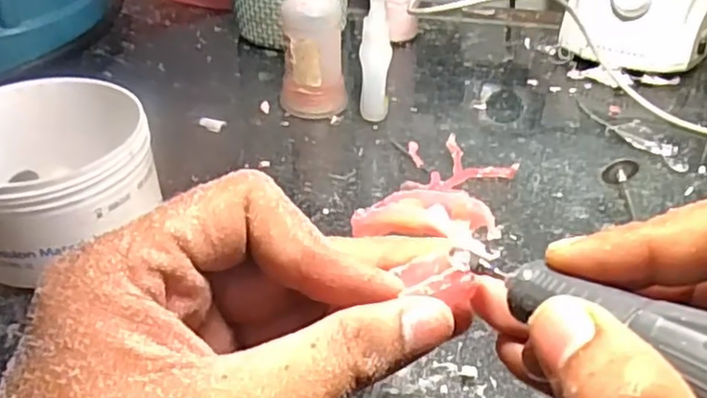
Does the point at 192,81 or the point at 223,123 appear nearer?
the point at 223,123

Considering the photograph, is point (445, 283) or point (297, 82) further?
point (297, 82)

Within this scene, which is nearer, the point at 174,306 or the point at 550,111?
the point at 174,306

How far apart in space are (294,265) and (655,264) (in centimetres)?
8.6

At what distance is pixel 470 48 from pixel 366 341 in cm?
39.7

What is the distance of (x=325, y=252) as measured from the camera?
0.565 ft

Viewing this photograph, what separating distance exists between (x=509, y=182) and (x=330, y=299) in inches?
9.21

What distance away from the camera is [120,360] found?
0.149 meters

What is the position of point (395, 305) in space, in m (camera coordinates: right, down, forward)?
(0.011, 0.028, 0.176)

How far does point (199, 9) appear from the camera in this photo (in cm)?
57.0

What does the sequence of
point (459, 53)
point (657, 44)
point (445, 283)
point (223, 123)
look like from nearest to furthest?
point (445, 283)
point (223, 123)
point (657, 44)
point (459, 53)

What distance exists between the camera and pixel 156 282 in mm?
161

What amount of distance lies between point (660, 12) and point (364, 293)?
0.393 m

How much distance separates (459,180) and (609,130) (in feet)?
0.384

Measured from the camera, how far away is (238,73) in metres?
0.487

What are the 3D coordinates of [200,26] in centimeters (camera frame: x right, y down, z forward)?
(-12.2, -13.8, 54.7)

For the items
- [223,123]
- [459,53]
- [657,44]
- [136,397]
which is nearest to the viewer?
[136,397]

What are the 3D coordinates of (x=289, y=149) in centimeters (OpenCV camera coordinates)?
(-3.9, -3.0, 41.0)

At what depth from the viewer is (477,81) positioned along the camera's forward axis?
0.478 m

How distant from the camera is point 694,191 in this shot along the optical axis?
372mm

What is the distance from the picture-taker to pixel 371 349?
16.5 cm

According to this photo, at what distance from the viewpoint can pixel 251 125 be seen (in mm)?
430

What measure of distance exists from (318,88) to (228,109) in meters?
0.062
